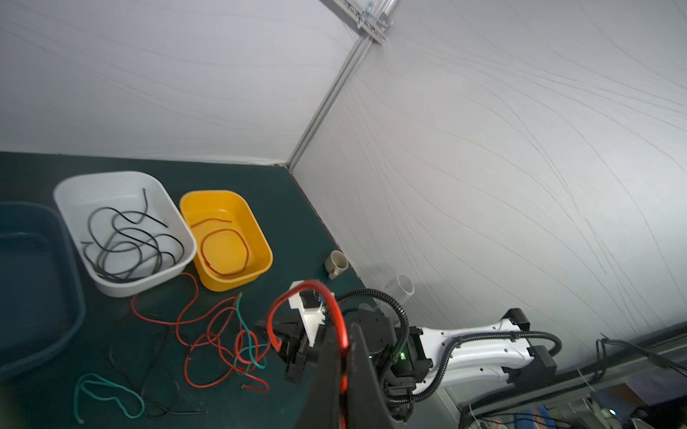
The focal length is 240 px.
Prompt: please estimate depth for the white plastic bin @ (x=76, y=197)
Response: 0.463 metres

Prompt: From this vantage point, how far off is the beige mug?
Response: 0.779 metres

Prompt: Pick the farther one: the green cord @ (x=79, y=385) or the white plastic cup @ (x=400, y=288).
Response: The white plastic cup

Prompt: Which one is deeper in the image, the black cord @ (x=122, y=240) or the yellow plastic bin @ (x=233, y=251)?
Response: The yellow plastic bin

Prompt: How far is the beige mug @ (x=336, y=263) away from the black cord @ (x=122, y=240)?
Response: 0.533 metres

